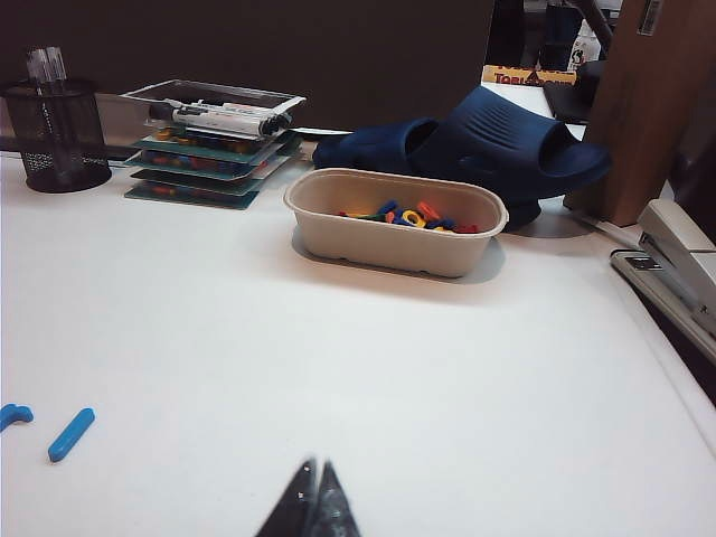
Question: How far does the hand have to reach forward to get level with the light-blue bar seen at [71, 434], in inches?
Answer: Approx. 4.5 inches

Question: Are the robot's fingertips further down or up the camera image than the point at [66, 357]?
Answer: Down

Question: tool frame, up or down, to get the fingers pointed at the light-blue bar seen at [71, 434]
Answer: Down

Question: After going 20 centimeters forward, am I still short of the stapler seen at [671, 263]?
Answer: Yes

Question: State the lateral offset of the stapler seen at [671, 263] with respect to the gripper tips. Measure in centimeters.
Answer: Right: 24.5 centimeters

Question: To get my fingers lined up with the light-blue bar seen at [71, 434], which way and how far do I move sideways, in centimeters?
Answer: Left: 14.5 centimeters

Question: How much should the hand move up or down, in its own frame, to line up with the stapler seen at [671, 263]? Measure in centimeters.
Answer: Down: 12.6 centimeters

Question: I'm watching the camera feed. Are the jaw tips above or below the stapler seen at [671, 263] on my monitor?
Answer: Below

